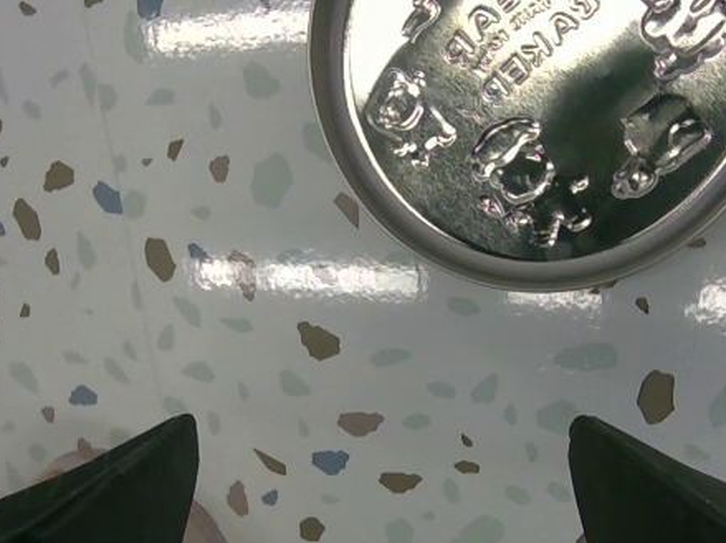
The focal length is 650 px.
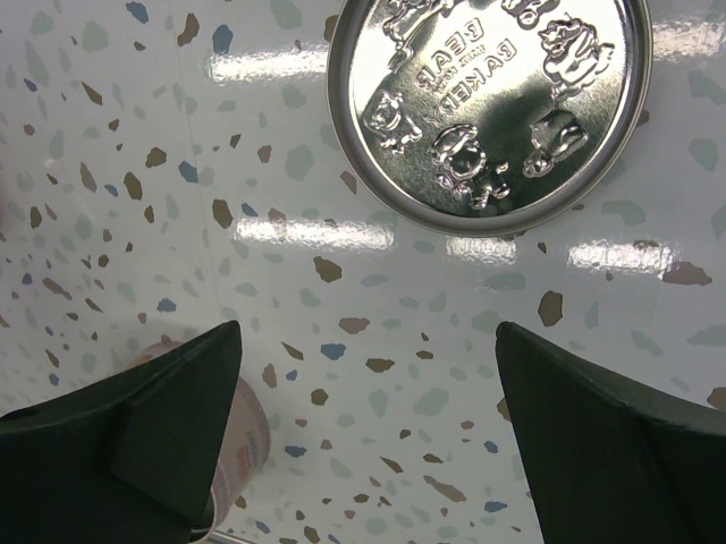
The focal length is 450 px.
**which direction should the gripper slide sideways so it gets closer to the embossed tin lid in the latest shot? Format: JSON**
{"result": "right"}

